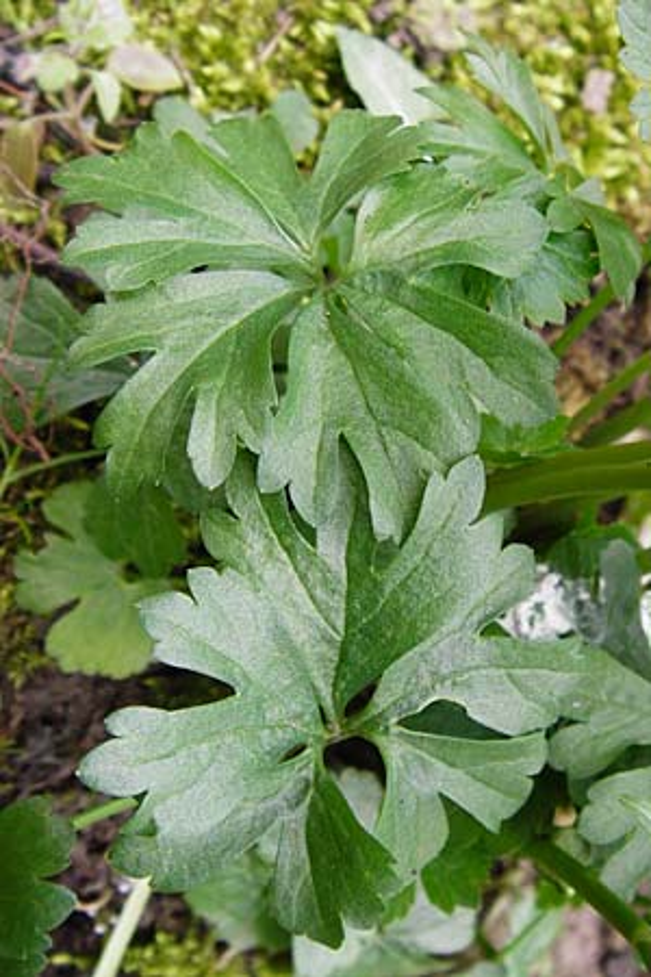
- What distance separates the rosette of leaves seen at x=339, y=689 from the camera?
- Looks like 11.3 inches.
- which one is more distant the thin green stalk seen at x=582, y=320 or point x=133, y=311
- The thin green stalk seen at x=582, y=320 is further away.
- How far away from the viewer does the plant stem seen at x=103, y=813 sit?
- Depth: 12.0 inches.
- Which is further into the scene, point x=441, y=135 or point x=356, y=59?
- My answer is point x=356, y=59.
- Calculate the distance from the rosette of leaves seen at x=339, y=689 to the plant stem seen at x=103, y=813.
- Close to 1.8 inches.
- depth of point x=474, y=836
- I'd estimate 12.4 inches.
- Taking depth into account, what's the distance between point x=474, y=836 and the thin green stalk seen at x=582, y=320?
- roughly 3.4 inches
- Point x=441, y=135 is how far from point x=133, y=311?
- Approximately 2.2 inches.
